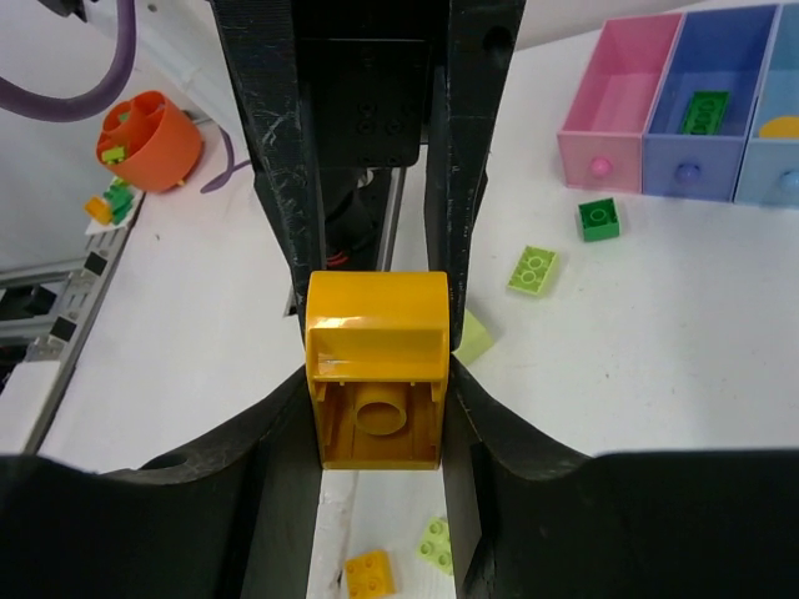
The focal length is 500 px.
If the orange cup and the yellow lego near (377, 376) were swept rightward together in the camera's view, which of the yellow lego near (377, 376) or the orange cup would be at the back, liable to be bumped from behind?
The orange cup.
If the screen darkens row by row starting at the top, which of the yellow lego near (377, 376) or the green lego near (703, 110) goes dark first?
The green lego.
If the darker blue tray near (735, 50) were slid straight up to the top edge of the photo, would it still be in the left half?
No.
Leave the rightmost of the two items and take the other. Which one gets taken, the orange cup or the yellow lego near (377, 376)?
The orange cup.
Assuming x increases rightward, does the green lego near (703, 110) have a smaller x-coordinate than the image's centre pixel?
No.
Suppose the image is mirrored across its horizontal midline. Is the green lego near (703, 110) then left or right of centre?
Right.
